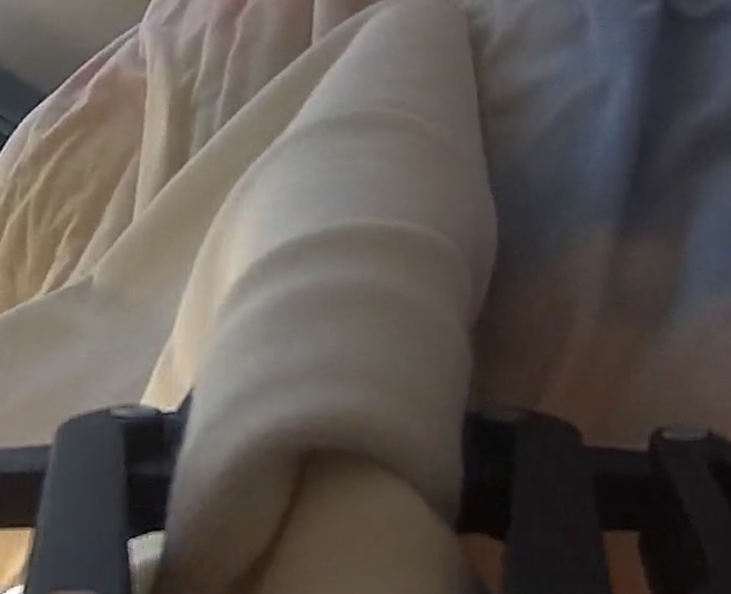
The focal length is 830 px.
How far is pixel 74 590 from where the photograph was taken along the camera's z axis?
2.50 inches

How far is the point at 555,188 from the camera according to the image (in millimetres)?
201

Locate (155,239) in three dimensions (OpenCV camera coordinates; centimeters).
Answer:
(-7.8, -2.1, 30.3)

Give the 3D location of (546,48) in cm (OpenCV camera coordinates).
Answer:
(5.4, -7.2, 23.2)

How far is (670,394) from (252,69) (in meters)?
0.26

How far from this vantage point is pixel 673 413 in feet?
0.52

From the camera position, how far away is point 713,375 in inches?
6.09

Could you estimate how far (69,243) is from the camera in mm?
432

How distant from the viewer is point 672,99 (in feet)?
0.61

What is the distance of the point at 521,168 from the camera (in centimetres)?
21.6

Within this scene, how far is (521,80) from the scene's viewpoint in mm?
234

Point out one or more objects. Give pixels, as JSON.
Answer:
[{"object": "cream sweatshirt", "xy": [336, 243]}]

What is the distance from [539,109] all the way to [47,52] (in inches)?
67.66
